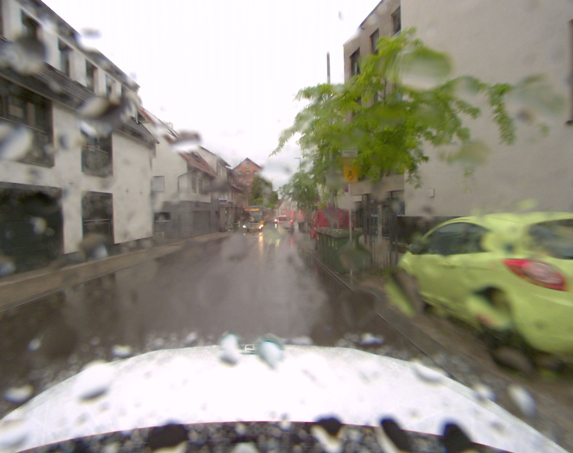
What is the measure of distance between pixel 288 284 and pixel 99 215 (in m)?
9.71

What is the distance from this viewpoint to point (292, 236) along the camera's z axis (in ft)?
129

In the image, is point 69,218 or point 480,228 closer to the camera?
point 480,228

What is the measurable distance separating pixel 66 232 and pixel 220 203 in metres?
29.5

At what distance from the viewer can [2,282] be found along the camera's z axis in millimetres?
7776

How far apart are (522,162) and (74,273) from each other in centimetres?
1305

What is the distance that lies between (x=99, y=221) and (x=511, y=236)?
13.7m

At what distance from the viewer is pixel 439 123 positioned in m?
7.44

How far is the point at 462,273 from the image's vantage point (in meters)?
4.21

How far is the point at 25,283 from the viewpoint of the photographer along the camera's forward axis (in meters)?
7.81

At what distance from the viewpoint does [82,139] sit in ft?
39.3

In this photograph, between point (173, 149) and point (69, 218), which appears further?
point (173, 149)

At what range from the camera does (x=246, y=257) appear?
1289 centimetres

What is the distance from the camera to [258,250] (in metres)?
16.0

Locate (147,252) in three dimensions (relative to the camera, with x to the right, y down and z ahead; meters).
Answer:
(-6.84, 1.24, 15.62)

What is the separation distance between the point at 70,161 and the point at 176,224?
1523 cm

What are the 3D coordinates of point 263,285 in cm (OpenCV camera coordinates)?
(-58, 132, 762)

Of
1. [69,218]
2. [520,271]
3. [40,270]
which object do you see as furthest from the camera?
[69,218]

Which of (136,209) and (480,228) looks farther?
(136,209)

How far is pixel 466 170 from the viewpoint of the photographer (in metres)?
9.33

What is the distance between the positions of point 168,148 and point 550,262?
85.6ft

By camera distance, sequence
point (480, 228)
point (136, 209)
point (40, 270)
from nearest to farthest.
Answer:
point (480, 228) < point (40, 270) < point (136, 209)

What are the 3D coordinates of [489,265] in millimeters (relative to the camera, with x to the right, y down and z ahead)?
(2076, 391, 3788)
